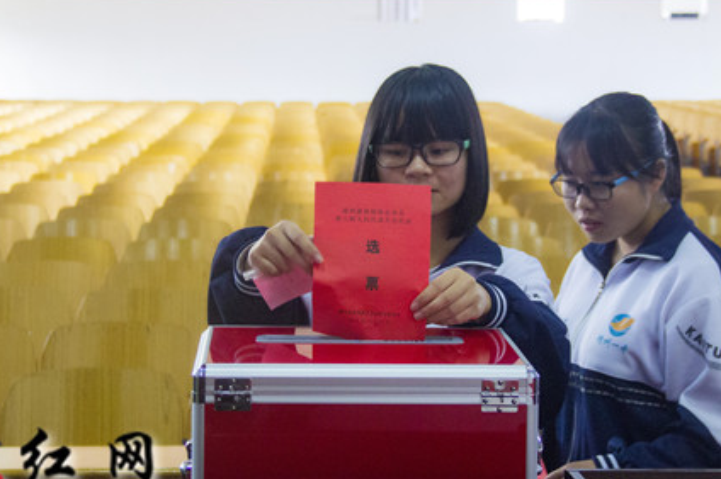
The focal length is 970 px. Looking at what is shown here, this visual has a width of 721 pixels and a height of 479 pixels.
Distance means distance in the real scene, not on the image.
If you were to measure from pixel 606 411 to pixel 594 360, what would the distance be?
0.23 ft

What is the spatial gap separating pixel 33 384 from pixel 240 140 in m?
6.32

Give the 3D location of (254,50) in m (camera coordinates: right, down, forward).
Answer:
(-1.57, -2.81, 14.42)

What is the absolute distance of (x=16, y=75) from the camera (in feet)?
47.2

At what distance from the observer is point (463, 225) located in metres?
1.30

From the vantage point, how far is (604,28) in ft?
46.9

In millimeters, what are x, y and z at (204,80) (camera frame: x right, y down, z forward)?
(-2317, -2368, 14520)

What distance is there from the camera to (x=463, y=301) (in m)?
0.99

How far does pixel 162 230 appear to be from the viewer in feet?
14.6

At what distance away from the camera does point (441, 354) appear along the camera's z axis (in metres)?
0.91

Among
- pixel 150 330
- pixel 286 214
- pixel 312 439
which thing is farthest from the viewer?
pixel 286 214

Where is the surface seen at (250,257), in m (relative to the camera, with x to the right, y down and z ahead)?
(-0.12, 0.02, 1.09)

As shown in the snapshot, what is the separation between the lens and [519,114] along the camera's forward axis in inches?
459

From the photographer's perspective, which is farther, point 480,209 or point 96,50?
point 96,50

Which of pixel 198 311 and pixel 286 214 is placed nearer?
pixel 198 311

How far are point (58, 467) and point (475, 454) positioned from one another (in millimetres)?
1113

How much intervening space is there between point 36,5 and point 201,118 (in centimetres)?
484

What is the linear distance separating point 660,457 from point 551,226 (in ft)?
10.9

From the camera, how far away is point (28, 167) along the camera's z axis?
6490mm

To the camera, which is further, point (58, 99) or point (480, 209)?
point (58, 99)

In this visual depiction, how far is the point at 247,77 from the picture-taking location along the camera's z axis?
1451 cm

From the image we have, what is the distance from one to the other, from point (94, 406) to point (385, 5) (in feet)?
41.1

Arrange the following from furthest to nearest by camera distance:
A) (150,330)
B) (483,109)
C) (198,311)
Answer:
(483,109), (198,311), (150,330)
